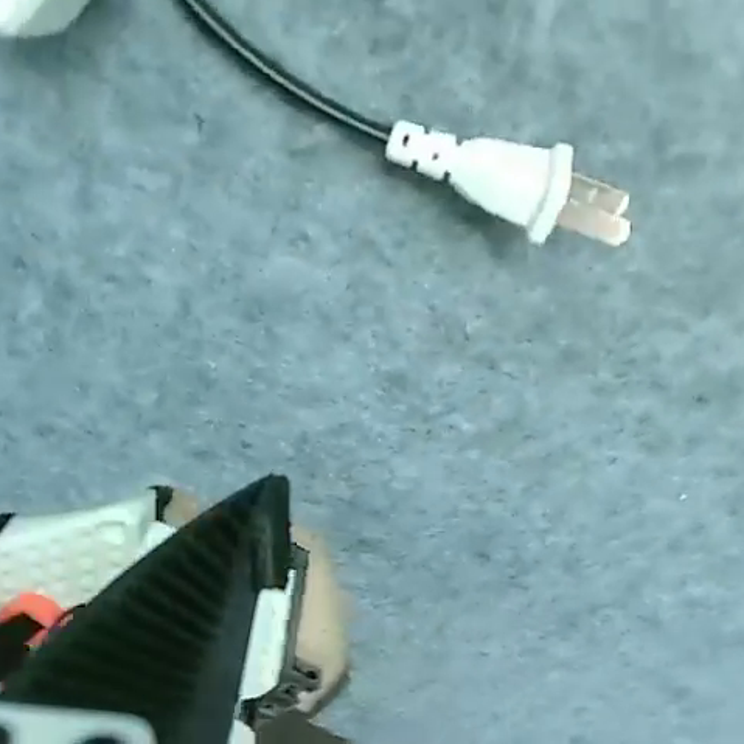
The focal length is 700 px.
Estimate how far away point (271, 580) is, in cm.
11.4
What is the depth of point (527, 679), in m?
0.258
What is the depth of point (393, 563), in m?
0.233
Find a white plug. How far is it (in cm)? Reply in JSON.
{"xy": [524, 184], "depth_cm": 14.5}
